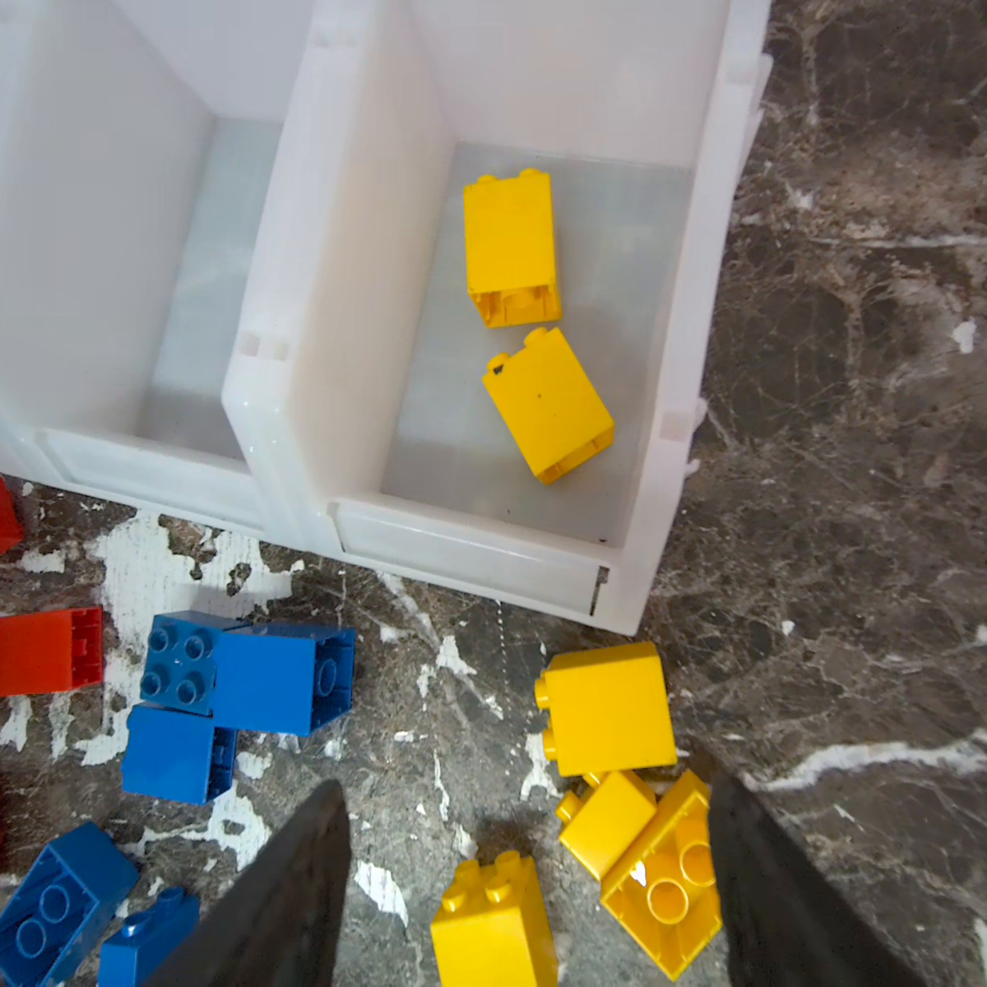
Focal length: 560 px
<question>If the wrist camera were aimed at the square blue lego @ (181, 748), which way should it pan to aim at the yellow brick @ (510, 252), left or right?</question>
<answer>right</answer>
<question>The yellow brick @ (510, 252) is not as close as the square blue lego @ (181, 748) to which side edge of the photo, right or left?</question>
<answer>left</answer>
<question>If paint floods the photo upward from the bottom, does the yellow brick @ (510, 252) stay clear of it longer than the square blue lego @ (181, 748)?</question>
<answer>yes</answer>
